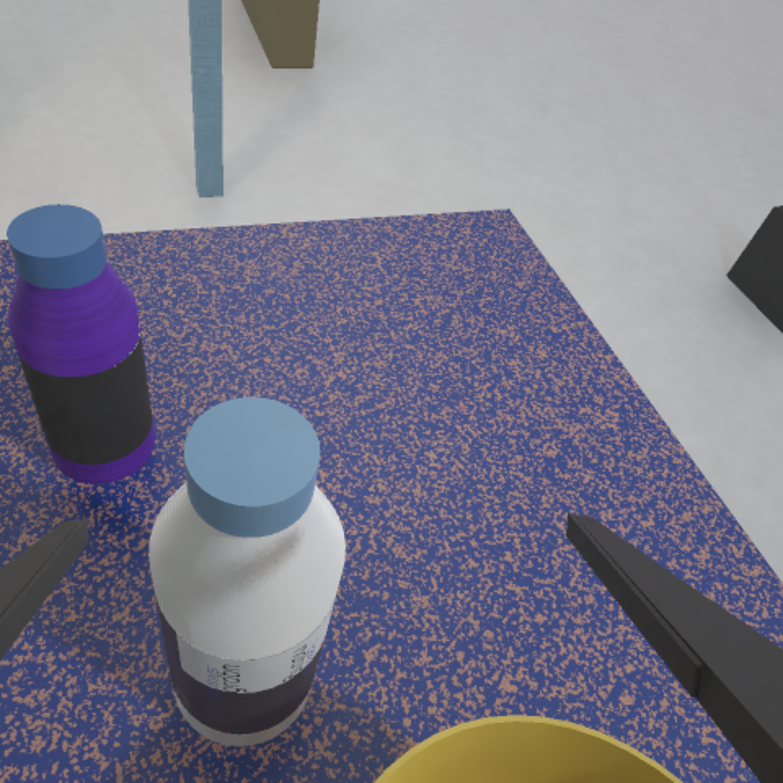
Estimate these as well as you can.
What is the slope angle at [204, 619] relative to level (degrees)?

65

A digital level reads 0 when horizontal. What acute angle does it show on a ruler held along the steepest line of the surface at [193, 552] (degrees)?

65

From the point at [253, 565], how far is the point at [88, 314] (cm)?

12.4

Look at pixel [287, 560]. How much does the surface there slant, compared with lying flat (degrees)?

65

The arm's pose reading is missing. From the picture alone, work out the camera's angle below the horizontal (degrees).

47

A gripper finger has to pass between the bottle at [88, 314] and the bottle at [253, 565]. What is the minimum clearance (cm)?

7.5

